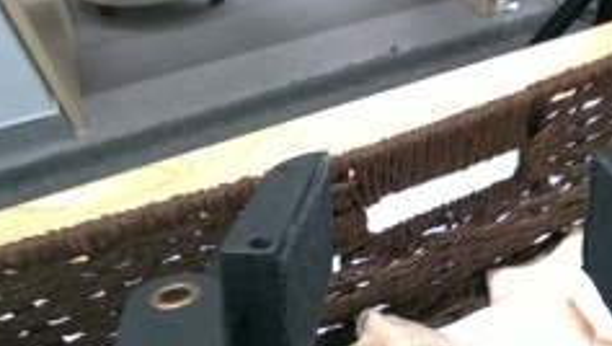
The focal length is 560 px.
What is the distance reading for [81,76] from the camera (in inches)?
65.28

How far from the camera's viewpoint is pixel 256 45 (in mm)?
1681

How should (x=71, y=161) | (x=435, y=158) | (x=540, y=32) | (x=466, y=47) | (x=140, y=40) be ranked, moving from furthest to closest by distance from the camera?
(x=140, y=40)
(x=466, y=47)
(x=71, y=161)
(x=540, y=32)
(x=435, y=158)

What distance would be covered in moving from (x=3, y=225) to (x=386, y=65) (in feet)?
4.102

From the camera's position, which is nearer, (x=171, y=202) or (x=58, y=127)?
(x=171, y=202)

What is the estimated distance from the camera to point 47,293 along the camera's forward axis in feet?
0.658

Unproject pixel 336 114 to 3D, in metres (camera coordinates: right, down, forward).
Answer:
(0.024, -0.042, 0.408)

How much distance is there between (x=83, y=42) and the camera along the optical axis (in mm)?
1791

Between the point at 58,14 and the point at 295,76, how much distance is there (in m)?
0.709

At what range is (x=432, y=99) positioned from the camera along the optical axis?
0.415 meters

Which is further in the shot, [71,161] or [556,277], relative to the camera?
[71,161]

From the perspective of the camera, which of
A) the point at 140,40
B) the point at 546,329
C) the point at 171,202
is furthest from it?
the point at 140,40

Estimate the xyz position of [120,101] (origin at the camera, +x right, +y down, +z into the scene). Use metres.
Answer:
(-0.473, -0.187, 1.549)

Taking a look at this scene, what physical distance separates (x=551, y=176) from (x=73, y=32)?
1.840 m

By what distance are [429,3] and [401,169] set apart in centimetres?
165.7

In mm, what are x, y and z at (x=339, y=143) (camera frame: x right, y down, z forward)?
(24, -21, 385)

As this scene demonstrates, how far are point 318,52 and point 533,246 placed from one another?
1.393 meters

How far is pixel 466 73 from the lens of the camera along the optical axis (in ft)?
1.455

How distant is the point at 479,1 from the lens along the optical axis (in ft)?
5.440

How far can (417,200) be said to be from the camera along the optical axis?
9.39 inches

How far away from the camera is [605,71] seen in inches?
8.90

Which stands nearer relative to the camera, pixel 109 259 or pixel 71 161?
pixel 109 259

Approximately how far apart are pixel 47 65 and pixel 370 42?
0.820 meters
